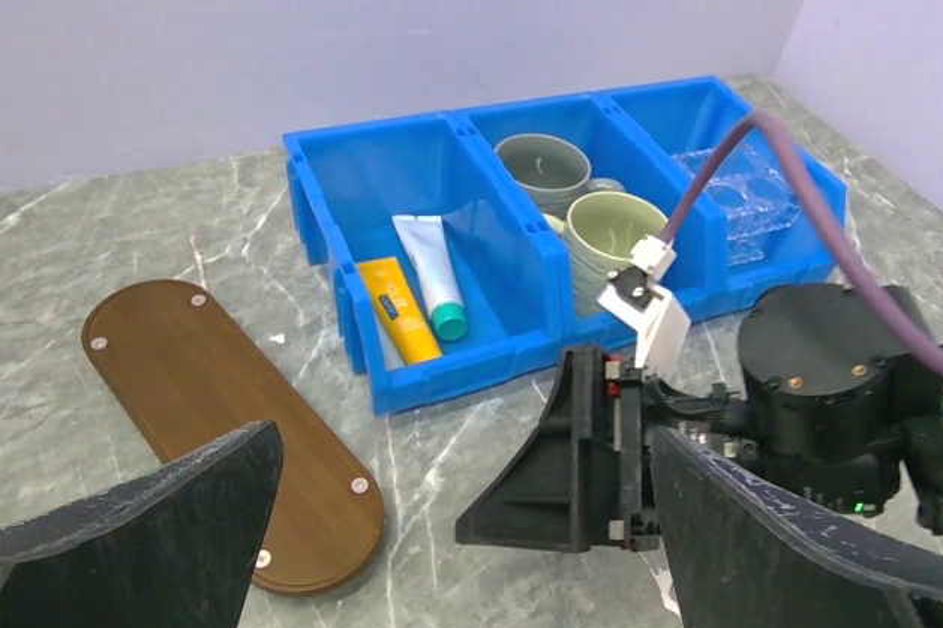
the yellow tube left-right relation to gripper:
left
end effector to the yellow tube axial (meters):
0.297
